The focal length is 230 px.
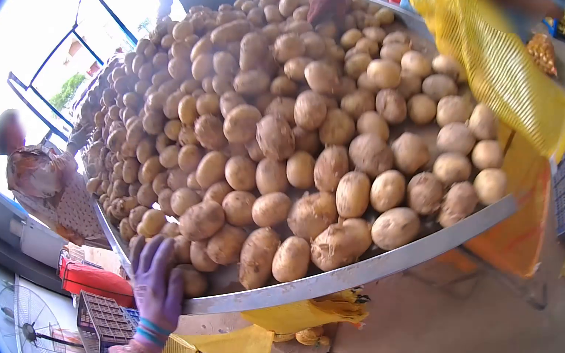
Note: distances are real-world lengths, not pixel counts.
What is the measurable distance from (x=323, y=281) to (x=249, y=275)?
4.17 inches

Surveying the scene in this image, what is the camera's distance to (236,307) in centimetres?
25.4

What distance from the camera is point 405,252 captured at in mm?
207

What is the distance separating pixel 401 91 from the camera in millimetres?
318

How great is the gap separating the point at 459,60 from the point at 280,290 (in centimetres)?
45.7

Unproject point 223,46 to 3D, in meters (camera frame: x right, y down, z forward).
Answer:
(-0.136, -0.288, 0.434)

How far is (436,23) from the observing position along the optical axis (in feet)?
0.865

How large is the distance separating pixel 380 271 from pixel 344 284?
0.042m

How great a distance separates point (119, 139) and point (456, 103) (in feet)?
2.373

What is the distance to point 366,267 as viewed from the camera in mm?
217

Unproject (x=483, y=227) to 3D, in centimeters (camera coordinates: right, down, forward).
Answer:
(23.6, 6.0, 18.5)

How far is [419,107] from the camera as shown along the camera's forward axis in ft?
0.980

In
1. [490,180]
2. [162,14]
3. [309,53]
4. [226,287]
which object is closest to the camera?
[490,180]

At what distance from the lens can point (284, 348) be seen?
0.834 m

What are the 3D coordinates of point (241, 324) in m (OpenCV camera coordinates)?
(-0.223, 0.741, 0.958)

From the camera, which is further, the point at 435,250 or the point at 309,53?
the point at 309,53

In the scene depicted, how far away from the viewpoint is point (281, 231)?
33.3cm

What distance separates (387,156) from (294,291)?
0.673 ft

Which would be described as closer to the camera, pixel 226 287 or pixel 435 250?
pixel 435 250

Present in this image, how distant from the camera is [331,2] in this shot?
0.408 metres

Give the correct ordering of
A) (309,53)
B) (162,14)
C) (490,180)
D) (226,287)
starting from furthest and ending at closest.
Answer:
(162,14) → (309,53) → (226,287) → (490,180)

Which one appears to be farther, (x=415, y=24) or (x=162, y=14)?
(x=162, y=14)

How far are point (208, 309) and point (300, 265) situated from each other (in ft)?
0.488
